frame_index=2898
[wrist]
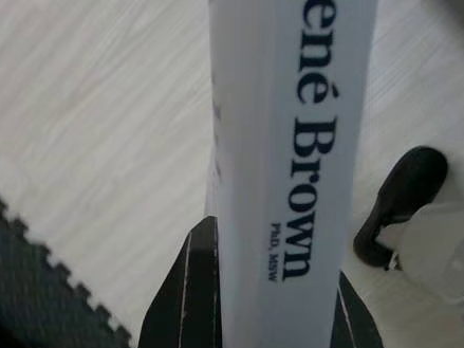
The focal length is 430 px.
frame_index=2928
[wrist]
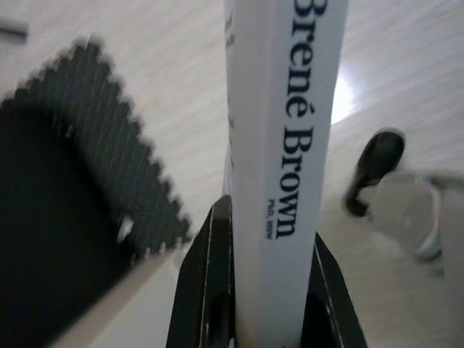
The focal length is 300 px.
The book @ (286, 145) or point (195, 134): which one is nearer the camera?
The book @ (286, 145).
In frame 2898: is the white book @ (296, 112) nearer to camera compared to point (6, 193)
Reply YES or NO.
YES.
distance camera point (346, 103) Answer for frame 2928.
58.5 cm.
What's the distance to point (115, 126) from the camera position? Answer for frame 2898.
67.2 cm.
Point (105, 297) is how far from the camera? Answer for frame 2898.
71.9 cm.
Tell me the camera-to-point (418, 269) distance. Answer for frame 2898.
40.0 cm.
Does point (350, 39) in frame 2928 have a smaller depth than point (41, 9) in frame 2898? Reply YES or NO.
YES.
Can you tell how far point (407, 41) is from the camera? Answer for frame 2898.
60.0 cm.
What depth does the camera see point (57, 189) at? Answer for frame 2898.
70.5 cm.
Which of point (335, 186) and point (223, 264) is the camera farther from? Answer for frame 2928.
Point (335, 186).
